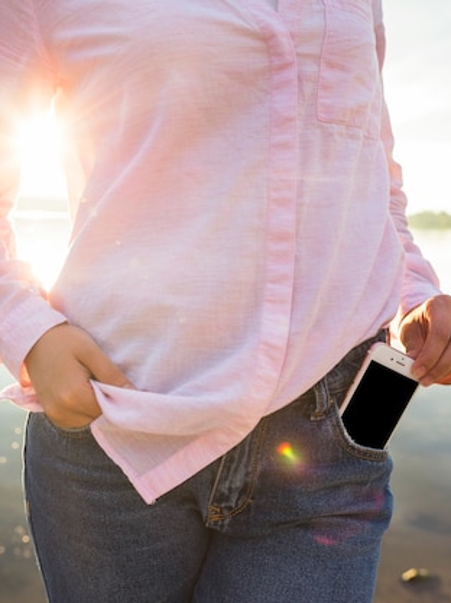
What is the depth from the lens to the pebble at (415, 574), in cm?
385.5
